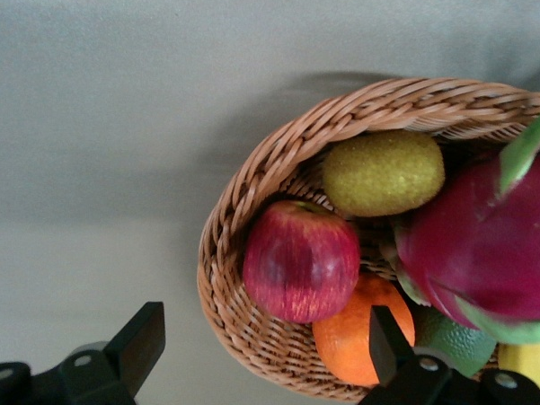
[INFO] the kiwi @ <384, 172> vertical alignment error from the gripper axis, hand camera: Up by 7 cm.
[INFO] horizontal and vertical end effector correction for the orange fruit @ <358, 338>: Right by 5 cm, down by 4 cm.
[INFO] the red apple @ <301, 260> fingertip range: 4 cm.
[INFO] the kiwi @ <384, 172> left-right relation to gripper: Right.
